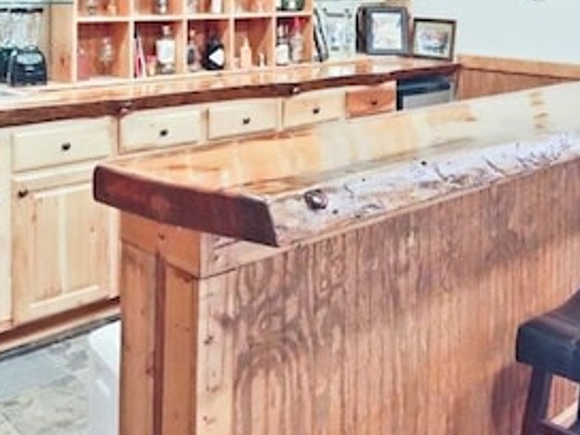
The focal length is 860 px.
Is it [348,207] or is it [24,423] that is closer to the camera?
[348,207]

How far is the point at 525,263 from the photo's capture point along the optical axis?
2.20 metres

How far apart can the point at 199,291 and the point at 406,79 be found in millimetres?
3551

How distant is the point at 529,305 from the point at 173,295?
1.17 meters

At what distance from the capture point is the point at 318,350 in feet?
5.47

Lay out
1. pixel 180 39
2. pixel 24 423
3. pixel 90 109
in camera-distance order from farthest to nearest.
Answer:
pixel 180 39, pixel 90 109, pixel 24 423

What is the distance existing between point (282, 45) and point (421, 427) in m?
3.15

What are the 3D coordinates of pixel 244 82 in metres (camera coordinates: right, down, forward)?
(-0.22, -0.64, 4.03)

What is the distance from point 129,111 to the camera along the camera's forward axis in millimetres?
3509

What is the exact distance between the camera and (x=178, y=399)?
4.79ft

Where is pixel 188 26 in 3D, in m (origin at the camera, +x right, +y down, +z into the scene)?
(-0.52, -0.99, 4.38)

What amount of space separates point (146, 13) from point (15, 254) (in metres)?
1.42

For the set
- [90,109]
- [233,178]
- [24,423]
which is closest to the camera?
[233,178]

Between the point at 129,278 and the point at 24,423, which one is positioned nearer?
the point at 129,278

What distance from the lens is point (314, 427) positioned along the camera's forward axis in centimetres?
169

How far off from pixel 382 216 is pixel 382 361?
53 centimetres

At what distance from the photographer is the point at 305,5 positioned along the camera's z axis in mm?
4745

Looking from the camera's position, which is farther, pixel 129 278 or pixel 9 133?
pixel 9 133

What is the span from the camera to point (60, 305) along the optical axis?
3474 mm

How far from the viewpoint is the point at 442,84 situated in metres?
4.94

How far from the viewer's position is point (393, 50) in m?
5.27

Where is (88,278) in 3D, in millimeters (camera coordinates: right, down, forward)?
(-815, 240, 3546)

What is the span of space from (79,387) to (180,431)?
1750 millimetres
